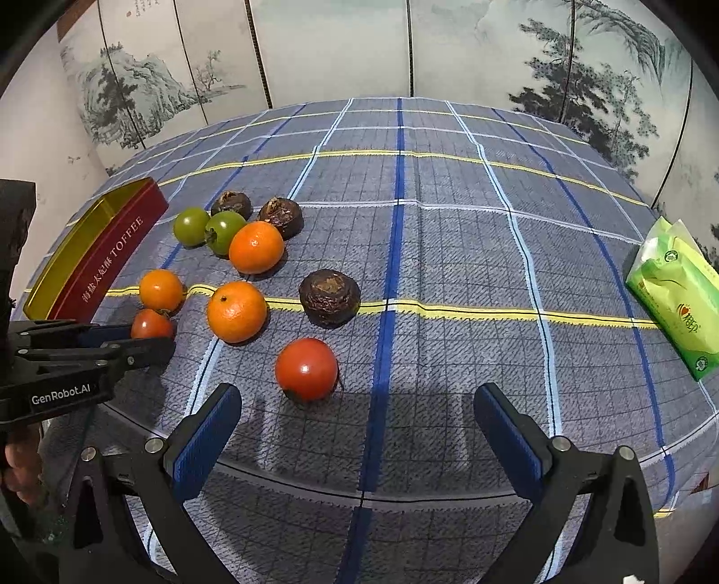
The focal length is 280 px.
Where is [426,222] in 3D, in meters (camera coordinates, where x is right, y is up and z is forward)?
(0.055, 0.067, 0.213)

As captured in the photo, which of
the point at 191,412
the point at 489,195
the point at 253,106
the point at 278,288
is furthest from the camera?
the point at 253,106

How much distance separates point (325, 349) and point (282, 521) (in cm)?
9.2

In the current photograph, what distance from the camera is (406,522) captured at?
0.097 meters

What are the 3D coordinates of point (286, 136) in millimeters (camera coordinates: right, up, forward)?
(-112, 264, 366)

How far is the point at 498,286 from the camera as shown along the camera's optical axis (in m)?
0.170

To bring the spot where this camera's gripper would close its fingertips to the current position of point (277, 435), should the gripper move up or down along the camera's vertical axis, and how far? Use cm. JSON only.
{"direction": "down", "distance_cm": 3.2}

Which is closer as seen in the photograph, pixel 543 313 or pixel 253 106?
pixel 543 313

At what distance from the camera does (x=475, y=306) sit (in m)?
0.162

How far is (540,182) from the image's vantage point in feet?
0.814

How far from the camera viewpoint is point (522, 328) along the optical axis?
14.8cm

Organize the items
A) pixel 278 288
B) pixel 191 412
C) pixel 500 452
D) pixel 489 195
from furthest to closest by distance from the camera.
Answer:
pixel 489 195, pixel 278 288, pixel 191 412, pixel 500 452

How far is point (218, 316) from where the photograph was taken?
14.6 cm

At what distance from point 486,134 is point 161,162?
64.9 cm

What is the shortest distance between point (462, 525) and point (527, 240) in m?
0.207

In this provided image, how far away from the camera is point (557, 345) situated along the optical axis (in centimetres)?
13.9

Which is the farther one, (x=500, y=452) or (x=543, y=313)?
(x=543, y=313)

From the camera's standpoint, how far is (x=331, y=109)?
443 millimetres

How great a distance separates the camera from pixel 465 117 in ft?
1.266

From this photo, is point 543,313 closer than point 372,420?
No

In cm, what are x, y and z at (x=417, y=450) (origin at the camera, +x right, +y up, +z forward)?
(2.8, -7.0, 11.7)

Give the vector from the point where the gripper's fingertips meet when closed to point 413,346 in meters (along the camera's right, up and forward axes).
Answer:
(0.030, 0.013, 0.020)

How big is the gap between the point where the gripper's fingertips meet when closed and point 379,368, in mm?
19

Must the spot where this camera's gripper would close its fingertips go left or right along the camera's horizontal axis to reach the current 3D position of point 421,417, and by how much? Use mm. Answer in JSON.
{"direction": "right", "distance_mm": 31}

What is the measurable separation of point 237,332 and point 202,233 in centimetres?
12.5

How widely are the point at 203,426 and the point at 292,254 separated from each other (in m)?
0.152

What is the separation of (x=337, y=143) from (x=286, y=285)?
0.243m
